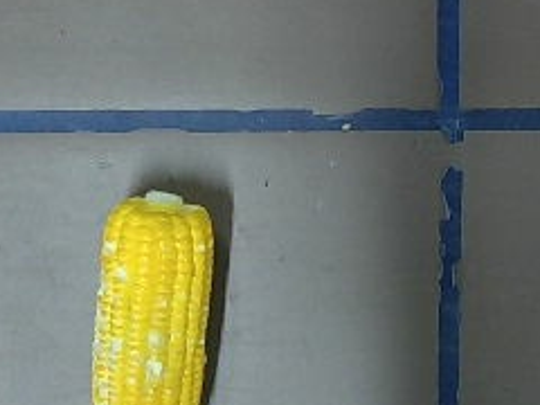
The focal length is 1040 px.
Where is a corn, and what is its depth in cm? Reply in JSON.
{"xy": [149, 343], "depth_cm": 43.7}
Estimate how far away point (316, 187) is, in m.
0.48
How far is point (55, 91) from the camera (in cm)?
46.7
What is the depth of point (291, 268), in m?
0.48
